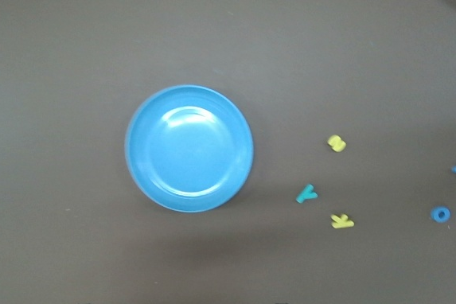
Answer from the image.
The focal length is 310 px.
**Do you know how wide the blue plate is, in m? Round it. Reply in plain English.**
Somewhere near 0.20 m.

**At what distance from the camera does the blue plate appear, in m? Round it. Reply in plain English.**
Roughly 0.50 m from the viewpoint.

